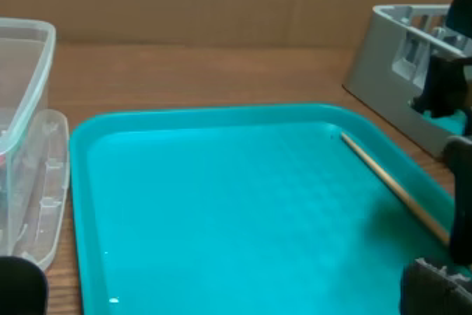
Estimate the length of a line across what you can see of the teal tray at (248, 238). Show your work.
True size ≈ 26.6 cm
Edges: (76, 234), (429, 234)
Size in the image = 429 − 76 = 353 px
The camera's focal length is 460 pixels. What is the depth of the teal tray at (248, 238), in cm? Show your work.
Distance = focal length × true size / size in the image = 460 × 26.6 / 353 = 34.7 cm
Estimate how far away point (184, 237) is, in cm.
32.3
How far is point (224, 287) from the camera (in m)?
0.290
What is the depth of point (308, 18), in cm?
65.0
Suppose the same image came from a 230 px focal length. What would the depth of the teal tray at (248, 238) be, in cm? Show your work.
Distance = focal length × true size / size in the image = 230 × 26.6 / 353 = 17.3 cm
